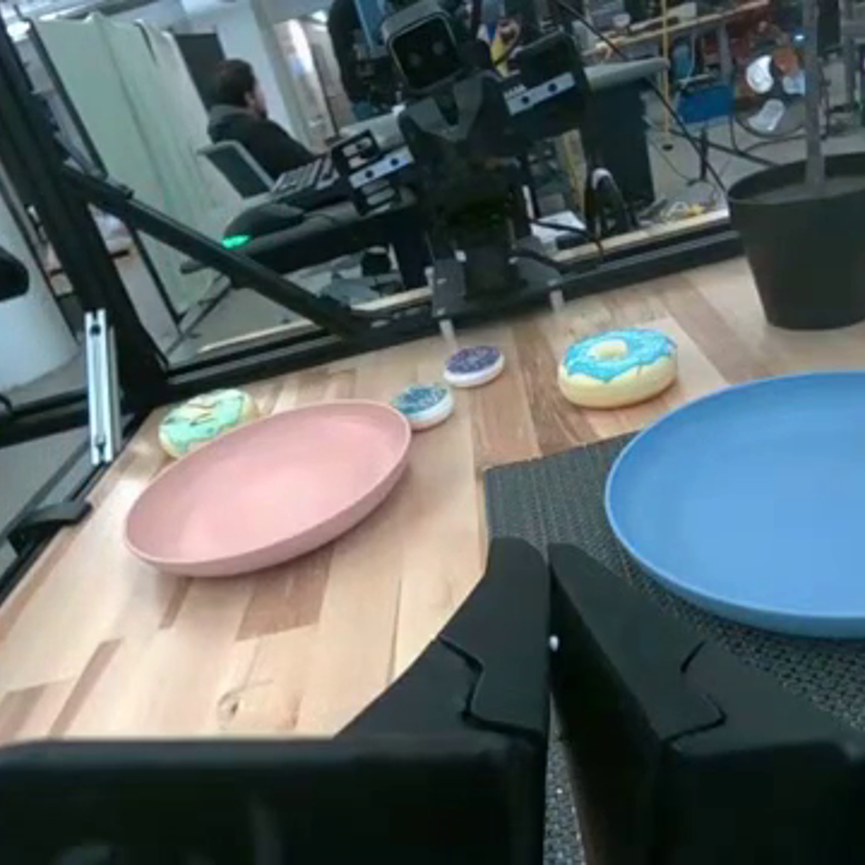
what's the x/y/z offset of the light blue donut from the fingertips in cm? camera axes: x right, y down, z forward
(10.9, -8.4, 41.9)
